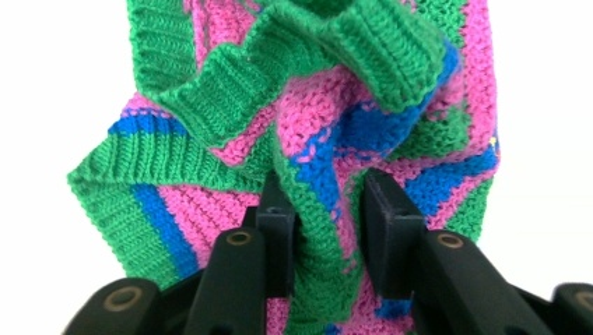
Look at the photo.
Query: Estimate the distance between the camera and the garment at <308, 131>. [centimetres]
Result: approximately 6.9 centimeters
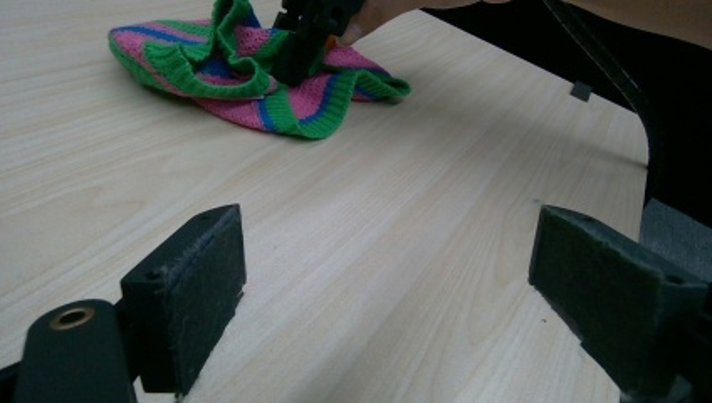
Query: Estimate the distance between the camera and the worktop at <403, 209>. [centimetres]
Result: approximately 22.4 centimeters
